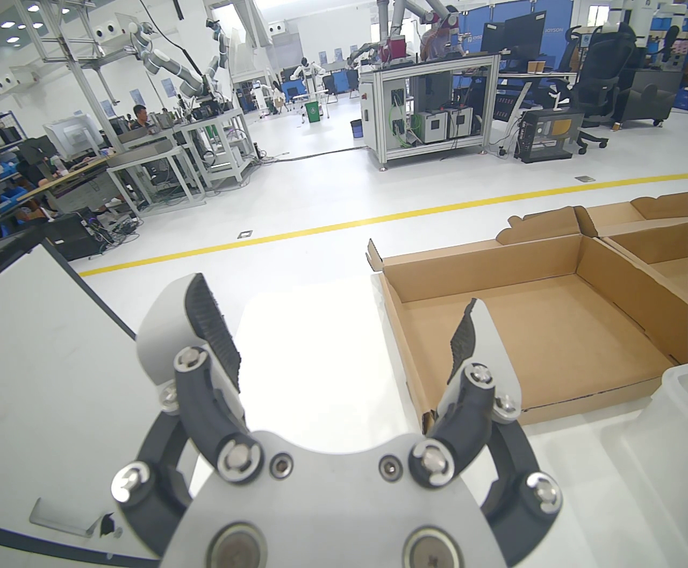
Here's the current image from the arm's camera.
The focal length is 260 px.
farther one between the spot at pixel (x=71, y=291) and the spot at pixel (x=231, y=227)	the spot at pixel (x=231, y=227)
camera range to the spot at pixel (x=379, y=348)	0.36 m
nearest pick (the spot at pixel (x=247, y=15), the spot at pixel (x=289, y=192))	the spot at pixel (x=289, y=192)
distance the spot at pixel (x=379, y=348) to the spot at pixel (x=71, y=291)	0.54 m
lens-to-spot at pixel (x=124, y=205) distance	3.46 m
